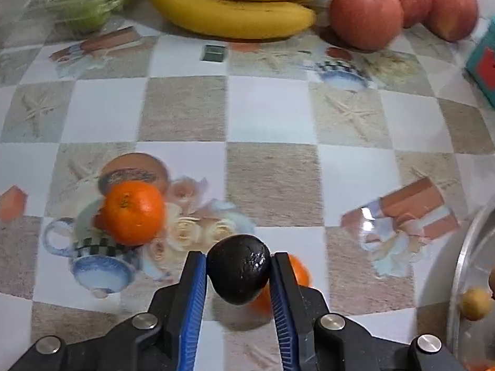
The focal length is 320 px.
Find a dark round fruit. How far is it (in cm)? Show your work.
Position in the image: (240, 266)
Edge pixels: (226, 238), (255, 297)
Span in pixels = √((255 − 226)² + (297 − 238)²) = 66 px
Physical span ≈ 2.6 cm
Depth = focal length × physical span / span in pixels = 320 × 2.6 / 66 = 12.6 cm
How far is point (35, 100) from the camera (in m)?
0.243
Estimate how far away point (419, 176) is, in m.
0.226
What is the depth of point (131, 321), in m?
0.079
